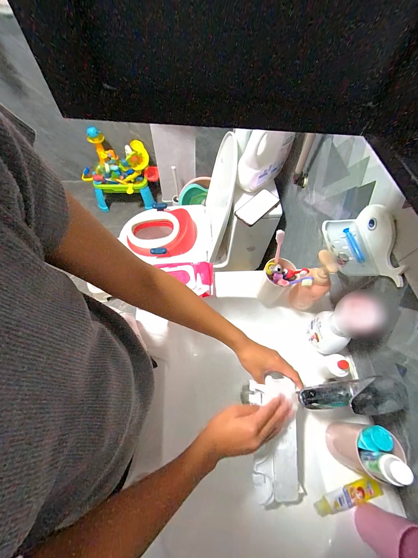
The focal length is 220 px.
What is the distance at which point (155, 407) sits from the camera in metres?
0.44

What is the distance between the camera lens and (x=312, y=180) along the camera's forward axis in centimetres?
61.9

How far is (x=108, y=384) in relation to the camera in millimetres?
277

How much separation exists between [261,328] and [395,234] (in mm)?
376

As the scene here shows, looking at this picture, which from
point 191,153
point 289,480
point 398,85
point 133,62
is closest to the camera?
point 133,62

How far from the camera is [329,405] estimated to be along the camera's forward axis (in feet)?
1.19

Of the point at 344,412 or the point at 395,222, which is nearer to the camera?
the point at 395,222

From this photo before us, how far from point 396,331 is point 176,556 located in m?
0.51

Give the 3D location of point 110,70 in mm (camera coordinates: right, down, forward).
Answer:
(-81, -171, 181)

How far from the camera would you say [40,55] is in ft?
0.64

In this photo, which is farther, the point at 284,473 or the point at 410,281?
the point at 284,473

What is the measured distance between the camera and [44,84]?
1.13m

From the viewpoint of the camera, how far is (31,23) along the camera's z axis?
173mm

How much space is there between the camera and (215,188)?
102.7 cm

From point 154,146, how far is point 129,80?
139.1 centimetres

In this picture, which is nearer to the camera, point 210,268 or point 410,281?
point 410,281

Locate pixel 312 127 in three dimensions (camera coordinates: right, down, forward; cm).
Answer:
(10.8, -15.8, 23.0)

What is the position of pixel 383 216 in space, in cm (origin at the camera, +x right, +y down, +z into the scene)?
(30.5, -11.0, 38.6)

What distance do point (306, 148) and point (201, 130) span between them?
741 mm

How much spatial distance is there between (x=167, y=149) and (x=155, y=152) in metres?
0.11

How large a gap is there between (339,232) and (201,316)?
12.93 inches

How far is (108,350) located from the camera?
29.1 cm

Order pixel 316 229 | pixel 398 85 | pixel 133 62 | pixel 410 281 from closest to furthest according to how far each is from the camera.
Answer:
pixel 133 62 → pixel 398 85 → pixel 410 281 → pixel 316 229
